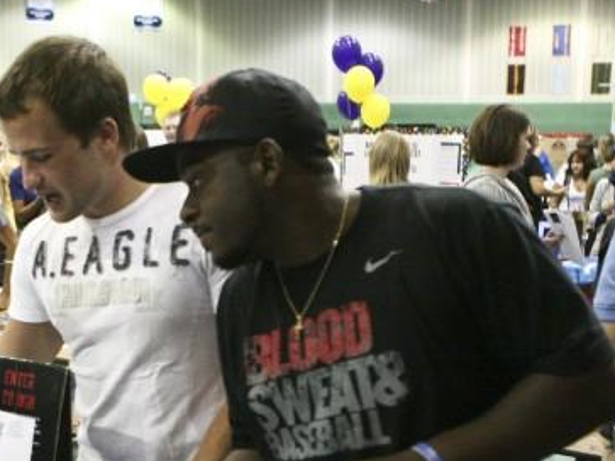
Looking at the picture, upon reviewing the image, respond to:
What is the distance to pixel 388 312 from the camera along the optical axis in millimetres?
1411

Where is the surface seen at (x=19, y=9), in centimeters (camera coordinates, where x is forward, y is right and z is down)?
(2024, -544, -418)

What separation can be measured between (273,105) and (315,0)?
2178cm

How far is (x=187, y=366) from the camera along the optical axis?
1.86 m

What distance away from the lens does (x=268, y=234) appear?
1.44 metres

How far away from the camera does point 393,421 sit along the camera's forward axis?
1.40 m

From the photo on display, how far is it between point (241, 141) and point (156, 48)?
21.6m

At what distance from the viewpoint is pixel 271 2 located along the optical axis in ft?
74.6

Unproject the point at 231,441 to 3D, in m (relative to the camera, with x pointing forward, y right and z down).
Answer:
(1.62, -0.11, 0.32)

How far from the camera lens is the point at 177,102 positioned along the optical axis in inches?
415

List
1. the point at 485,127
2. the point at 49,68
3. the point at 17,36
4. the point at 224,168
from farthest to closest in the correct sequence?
the point at 17,36 → the point at 485,127 → the point at 49,68 → the point at 224,168

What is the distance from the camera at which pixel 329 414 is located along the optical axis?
144 cm

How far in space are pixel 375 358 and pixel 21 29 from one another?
20007 mm

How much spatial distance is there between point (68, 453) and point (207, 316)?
41 centimetres

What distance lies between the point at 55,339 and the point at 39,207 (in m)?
2.73

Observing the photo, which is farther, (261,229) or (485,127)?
(485,127)

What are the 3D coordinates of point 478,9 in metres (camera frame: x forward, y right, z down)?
(22.72, 3.26, -4.29)

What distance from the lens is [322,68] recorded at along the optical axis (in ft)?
74.7

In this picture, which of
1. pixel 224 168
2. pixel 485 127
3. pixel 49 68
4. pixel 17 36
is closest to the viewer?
pixel 224 168

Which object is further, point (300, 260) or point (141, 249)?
point (141, 249)

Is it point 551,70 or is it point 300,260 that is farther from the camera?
point 551,70

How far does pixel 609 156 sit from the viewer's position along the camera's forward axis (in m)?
12.6

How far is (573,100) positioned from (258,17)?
20.9 ft
